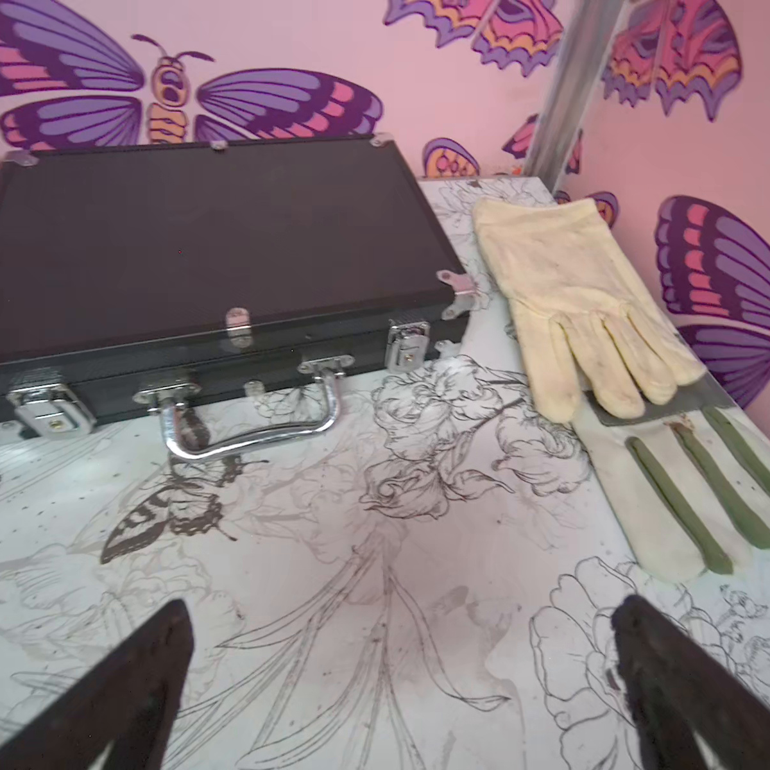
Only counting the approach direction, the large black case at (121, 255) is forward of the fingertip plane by 21.0cm.
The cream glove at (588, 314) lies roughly 29.9cm from the fingertips.
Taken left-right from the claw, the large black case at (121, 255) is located 17.9cm left.
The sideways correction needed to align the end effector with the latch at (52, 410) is 19.2cm left.
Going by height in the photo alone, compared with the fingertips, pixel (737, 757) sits lower.
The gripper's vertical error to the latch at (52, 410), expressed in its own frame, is 3.2cm down.
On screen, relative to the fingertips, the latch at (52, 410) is higher.
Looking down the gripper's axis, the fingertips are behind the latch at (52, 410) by 13.9cm.
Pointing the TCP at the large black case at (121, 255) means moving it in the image up.
